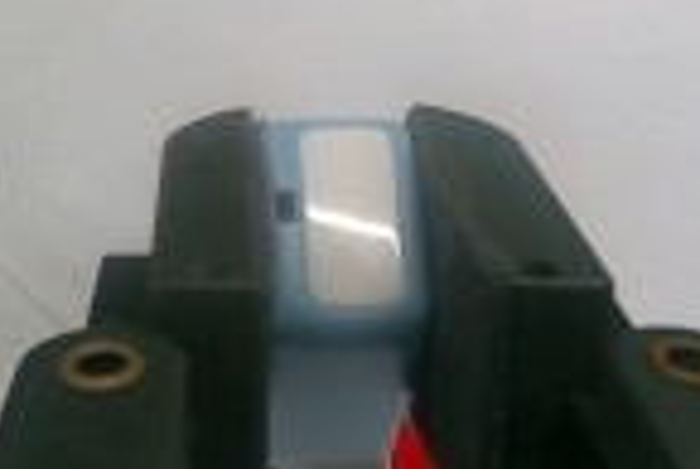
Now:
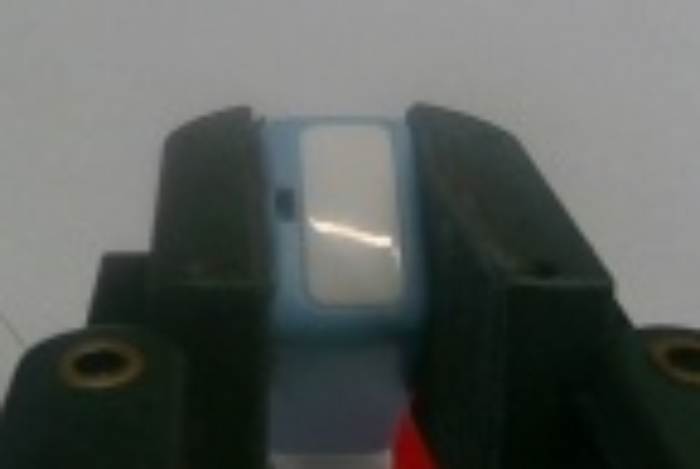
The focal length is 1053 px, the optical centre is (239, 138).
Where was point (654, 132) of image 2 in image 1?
[580, 191]
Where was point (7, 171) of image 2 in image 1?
hidden
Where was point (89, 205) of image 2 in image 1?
hidden
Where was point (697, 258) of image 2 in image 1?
[616, 268]
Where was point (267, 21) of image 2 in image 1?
hidden
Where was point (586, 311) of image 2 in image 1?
on the gripper
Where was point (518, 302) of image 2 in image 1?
on the gripper
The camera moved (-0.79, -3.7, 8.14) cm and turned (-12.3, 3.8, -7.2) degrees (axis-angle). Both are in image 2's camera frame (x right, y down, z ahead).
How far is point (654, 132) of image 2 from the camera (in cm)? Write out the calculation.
Match in image 1: (580, 191)
Lens distortion: small
Without the rotation = (580, 191) rotated by (12.3, -3.8, 7.2) degrees = (512, 3)
Parallax in x = 512 − 654 = -142 px
Pixels from centre = 512 − 239 = 273 px
Depth = (focal length × move right − pixels from centre × move ahead) / parallax = (1053 × (-0.79) − 273 × 8.14) / (-142) = (-831.87 − 2222.22) / (-142) = -3054.09 / (-142) = 21.5 cm
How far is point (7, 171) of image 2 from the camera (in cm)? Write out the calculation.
Match in image 1: hidden, so can't triangulate
Depth by eye ≈ 21.9 cm
